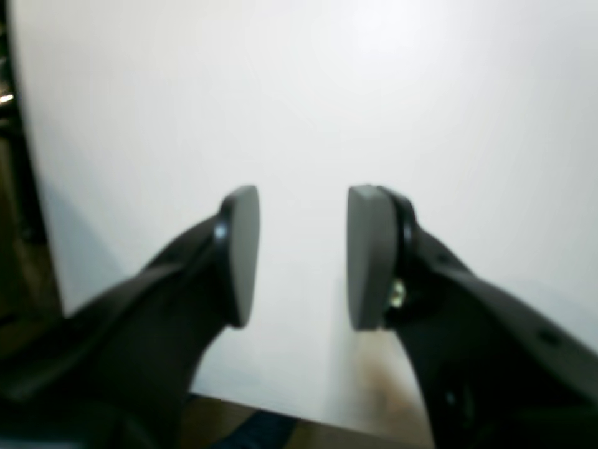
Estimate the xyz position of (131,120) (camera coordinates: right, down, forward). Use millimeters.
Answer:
(-133, -82, 272)

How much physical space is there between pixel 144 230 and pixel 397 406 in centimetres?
23.4

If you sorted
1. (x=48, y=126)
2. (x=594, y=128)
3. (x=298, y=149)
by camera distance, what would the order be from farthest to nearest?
(x=48, y=126) > (x=298, y=149) > (x=594, y=128)

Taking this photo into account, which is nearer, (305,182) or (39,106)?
(305,182)

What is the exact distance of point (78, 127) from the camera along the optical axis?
30.1 cm

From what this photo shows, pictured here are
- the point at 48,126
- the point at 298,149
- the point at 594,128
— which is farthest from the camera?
the point at 48,126

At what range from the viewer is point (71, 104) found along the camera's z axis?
11.80 inches

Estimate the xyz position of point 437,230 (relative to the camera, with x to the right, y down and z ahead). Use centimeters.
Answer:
(7.6, 0.3, 18.4)

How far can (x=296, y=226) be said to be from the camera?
22.2 cm

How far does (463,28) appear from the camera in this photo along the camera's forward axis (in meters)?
0.16

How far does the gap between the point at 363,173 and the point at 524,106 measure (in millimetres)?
84

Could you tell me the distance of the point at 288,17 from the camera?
20.1 centimetres

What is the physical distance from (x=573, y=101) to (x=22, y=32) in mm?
432

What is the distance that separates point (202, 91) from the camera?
0.24m

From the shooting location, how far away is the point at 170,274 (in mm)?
76

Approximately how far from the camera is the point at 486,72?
0.16 metres

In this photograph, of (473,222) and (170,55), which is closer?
(473,222)

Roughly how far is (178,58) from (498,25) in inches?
7.86

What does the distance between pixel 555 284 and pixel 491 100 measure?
0.10m

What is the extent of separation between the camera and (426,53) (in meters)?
0.17

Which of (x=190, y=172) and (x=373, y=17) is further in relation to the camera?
(x=190, y=172)

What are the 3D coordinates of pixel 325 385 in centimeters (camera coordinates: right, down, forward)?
(1.9, 11.2, 23.3)

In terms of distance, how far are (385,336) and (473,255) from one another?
71 mm
